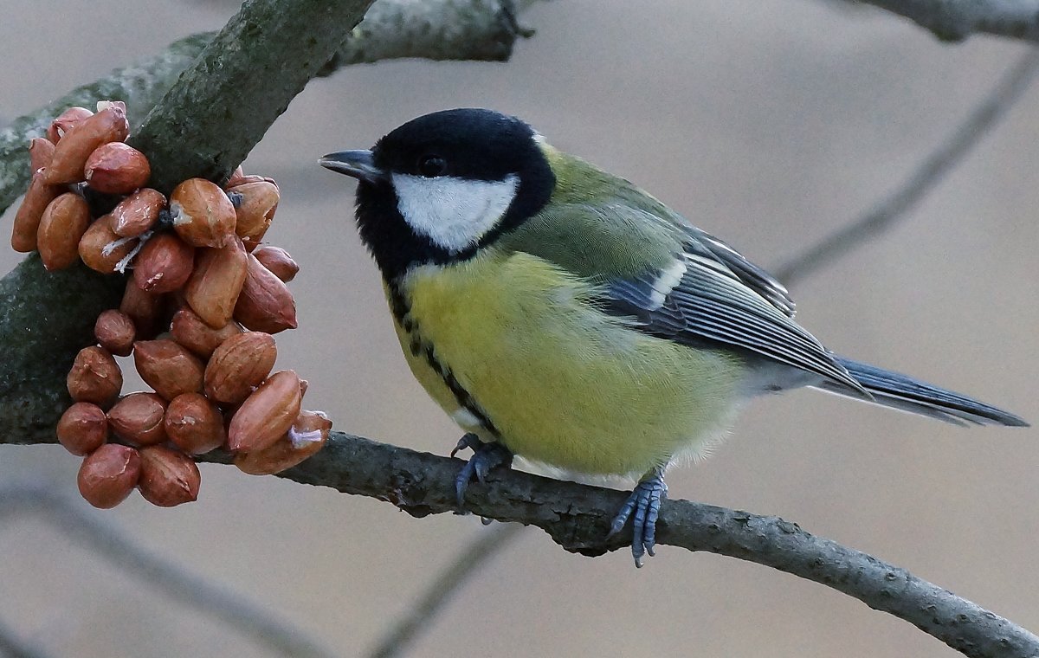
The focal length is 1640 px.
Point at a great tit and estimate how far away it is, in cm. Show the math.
Location: (584, 312)
Opposite edges: (319, 161), (1020, 421)
Size in pixels = sqrt((1020 - 319)**2 + (421 - 161)**2) = 748 px
True size ~ 14.4 cm
Depth = focal length * true size / size in pixels = 1640 * 14.4 / 748 = 31.6 cm
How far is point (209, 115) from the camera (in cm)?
23.5
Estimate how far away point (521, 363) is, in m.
0.300
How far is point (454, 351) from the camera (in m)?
0.303
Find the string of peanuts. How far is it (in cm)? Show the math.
Location: (167, 316)
Opposite edges: (99, 104), (245, 472)
Size in pixels = sqrt((245 - 99)**2 + (472 - 104)**2) = 396 px
True size ~ 5.8 cm
Depth = focal length * true size / size in pixels = 1640 * 5.8 / 396 = 24.0 cm
